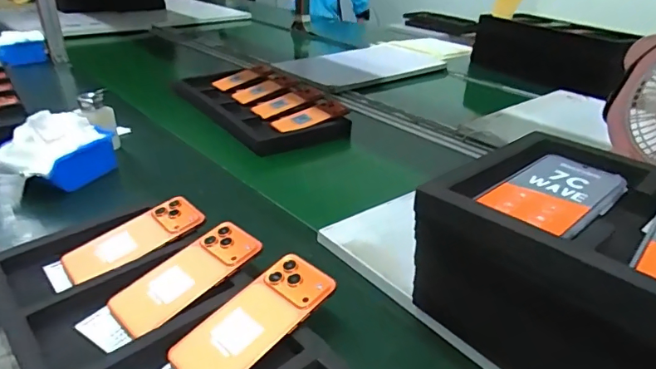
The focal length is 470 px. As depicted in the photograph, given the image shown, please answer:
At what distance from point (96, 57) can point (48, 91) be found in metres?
0.457

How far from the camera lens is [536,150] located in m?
0.484

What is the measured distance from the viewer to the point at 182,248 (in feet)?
1.863

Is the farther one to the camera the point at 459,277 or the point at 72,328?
the point at 72,328

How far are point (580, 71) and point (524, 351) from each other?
47.85 inches

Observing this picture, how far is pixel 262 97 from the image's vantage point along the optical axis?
1.141 metres

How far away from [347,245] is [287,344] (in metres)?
0.181

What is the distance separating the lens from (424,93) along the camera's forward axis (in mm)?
1398

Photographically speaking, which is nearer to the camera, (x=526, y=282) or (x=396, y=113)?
(x=526, y=282)

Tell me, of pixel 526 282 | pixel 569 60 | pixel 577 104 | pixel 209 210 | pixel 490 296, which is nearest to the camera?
pixel 526 282

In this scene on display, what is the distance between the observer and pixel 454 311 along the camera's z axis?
1.487 feet

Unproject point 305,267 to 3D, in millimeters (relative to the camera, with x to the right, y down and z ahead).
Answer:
(-25, 89, 505)

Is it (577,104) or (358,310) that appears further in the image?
(577,104)

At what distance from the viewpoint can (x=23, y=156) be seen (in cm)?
72.1

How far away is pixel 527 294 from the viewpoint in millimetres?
375

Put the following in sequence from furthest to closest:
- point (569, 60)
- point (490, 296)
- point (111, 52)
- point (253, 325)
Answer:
point (111, 52) → point (569, 60) → point (253, 325) → point (490, 296)

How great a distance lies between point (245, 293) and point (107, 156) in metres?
0.446

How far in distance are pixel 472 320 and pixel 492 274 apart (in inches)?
2.94

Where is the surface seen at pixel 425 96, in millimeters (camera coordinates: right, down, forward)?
(290, -260, 1393)

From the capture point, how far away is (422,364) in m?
0.456

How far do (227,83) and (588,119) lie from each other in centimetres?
93.3

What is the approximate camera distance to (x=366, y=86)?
1.329 m

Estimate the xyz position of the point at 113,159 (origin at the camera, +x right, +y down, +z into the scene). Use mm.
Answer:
(-367, -43, 801)
